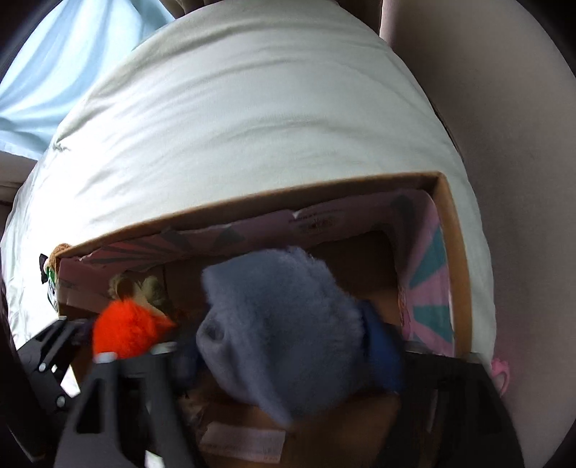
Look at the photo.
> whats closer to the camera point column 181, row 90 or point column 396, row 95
Point column 396, row 95, I think.
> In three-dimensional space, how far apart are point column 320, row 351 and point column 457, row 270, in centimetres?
I get 7.7 cm.
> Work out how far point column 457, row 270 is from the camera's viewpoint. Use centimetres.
The camera is 8.5 cm from point column 457, row 270.
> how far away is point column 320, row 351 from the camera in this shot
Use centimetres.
It's roughly 8.1 cm from the lens.
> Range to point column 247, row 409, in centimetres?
Approximately 15.0 cm.
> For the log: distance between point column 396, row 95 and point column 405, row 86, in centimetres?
Roughly 2.7 cm in a straight line.
